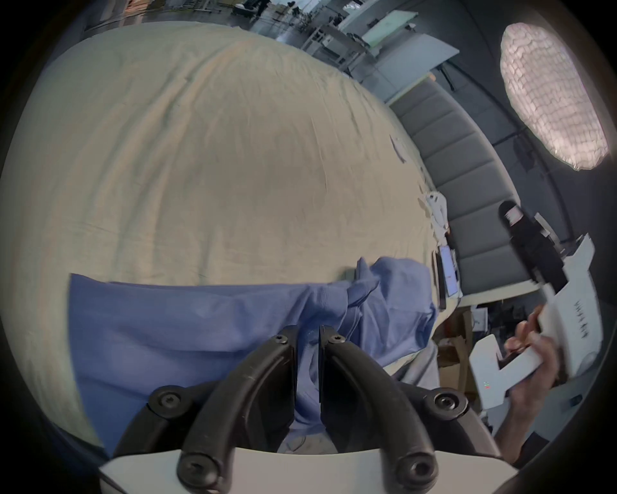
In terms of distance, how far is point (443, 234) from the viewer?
0.528m

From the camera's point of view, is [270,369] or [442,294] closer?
[270,369]

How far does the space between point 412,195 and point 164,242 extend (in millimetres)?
537

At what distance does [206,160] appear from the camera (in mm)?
151

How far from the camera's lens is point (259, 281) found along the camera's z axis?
0.503ft

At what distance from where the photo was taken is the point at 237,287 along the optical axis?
141mm

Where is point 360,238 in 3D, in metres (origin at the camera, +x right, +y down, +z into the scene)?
(0.072, -0.013, 0.249)

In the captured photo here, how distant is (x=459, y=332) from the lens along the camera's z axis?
4.170 ft

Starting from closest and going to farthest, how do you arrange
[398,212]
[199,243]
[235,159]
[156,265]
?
1. [156,265]
2. [199,243]
3. [235,159]
4. [398,212]

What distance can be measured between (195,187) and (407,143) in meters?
0.830

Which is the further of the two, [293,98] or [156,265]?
[293,98]

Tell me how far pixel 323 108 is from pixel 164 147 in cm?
33.4

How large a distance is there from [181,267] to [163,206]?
0.055 meters

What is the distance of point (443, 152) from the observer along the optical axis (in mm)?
598

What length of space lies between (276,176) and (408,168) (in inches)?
20.15

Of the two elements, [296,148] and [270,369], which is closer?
[270,369]

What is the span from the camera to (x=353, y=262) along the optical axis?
0.225m

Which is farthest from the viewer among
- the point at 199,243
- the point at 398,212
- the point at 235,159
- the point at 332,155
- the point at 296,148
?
the point at 398,212

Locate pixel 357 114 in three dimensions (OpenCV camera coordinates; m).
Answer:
(0.138, -0.381, 0.423)

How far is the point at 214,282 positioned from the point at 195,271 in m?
0.017

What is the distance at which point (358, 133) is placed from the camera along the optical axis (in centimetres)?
37.2

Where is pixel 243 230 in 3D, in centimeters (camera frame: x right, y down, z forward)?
(-5.8, -1.5, 15.7)

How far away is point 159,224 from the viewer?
0.376 ft
